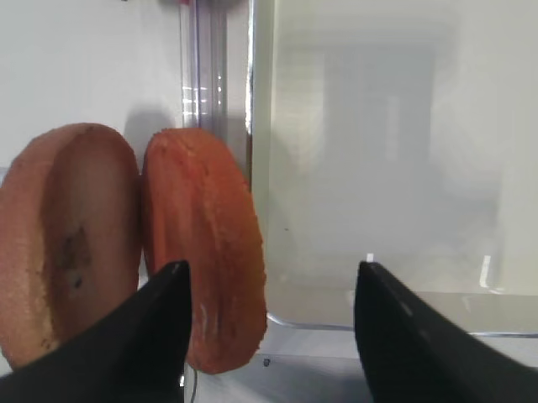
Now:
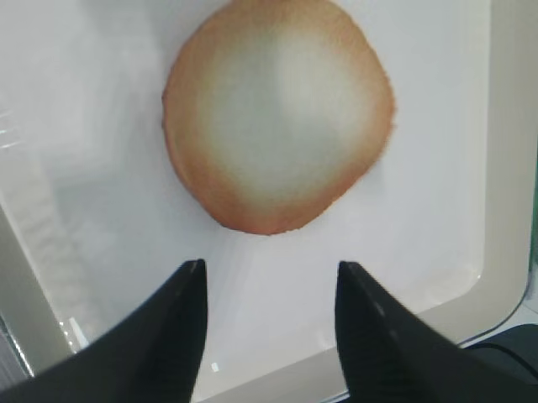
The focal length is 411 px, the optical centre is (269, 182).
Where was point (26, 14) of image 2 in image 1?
out of view
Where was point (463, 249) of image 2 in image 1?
out of view
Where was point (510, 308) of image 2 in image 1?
out of view
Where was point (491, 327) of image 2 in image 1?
out of view
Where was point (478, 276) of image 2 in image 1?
out of view
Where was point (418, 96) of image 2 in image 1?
out of view
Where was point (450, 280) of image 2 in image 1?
out of view
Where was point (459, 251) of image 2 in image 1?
out of view
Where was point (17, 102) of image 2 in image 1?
out of view
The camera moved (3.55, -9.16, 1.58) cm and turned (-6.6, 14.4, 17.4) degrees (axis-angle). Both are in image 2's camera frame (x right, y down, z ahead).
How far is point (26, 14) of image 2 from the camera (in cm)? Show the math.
Same point in image 1: out of view, so can't triangulate
Estimated depth ≈ 14.4 cm
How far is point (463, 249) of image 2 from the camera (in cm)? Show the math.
Same point in image 1: out of view, so can't triangulate
Estimated depth ≈ 24.2 cm
